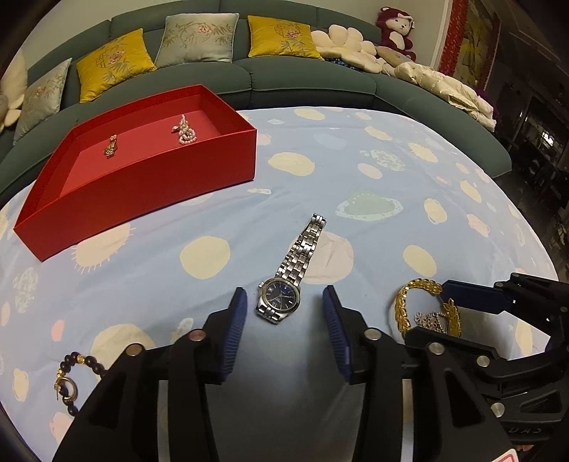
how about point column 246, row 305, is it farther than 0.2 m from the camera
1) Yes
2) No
2
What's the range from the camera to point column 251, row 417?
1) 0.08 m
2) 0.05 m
1
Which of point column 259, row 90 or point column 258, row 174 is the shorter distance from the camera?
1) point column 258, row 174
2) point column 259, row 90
1
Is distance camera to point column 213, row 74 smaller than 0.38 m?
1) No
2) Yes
1
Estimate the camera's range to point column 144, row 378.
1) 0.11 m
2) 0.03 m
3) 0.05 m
3
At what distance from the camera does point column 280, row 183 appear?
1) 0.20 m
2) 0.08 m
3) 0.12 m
1
